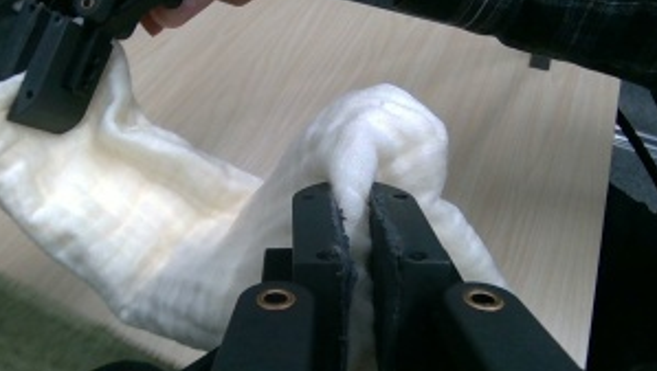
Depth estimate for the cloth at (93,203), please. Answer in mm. 175mm
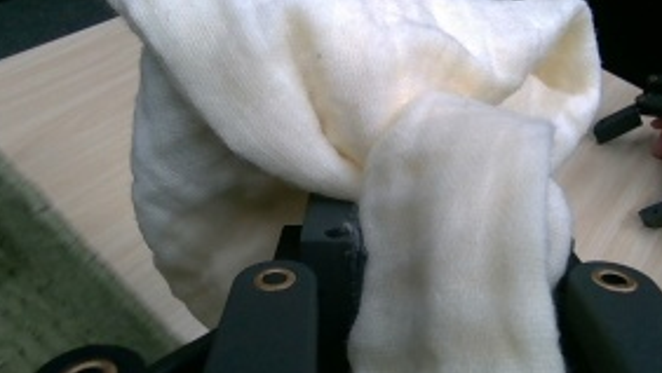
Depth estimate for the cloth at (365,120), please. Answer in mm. 85mm
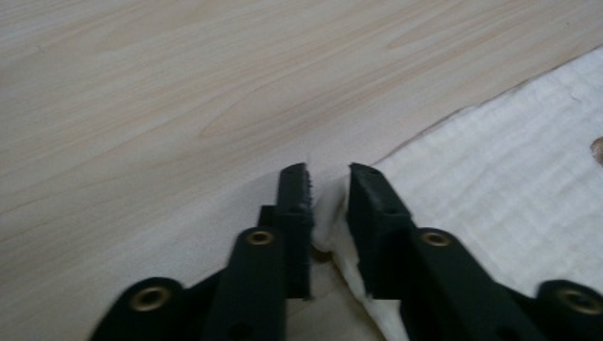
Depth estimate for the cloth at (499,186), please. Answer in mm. 122mm
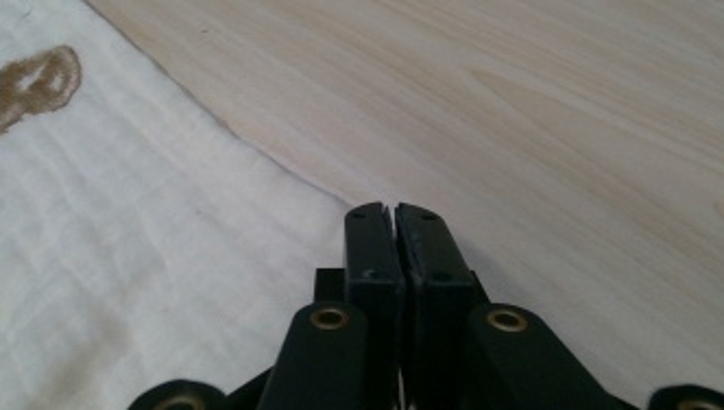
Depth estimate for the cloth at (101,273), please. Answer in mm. 115mm
